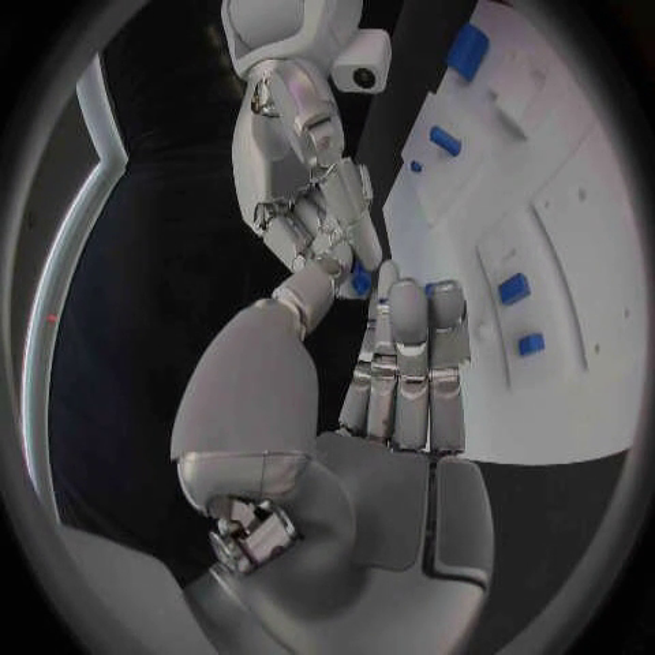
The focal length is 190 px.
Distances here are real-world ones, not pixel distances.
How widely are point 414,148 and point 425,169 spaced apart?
52 millimetres

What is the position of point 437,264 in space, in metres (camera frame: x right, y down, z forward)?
(0.140, -0.067, 0.211)

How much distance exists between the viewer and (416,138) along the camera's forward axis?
21.4 cm

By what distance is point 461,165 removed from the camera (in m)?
0.146

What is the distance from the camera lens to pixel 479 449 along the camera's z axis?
0.434ft

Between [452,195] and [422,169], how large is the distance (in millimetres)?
73

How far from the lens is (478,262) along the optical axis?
0.486 feet

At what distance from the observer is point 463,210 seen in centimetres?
16.1

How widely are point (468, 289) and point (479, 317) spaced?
0.091 feet

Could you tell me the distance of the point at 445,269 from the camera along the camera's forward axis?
0.197 meters

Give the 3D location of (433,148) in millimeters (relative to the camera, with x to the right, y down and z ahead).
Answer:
(143, -198, 183)

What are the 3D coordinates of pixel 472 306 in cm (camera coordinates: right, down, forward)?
(14.9, -1.8, 15.7)

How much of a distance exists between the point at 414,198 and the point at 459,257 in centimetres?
13.1

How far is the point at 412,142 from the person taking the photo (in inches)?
8.91

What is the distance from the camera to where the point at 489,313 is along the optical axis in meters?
0.136

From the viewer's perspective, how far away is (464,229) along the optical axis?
16.3cm
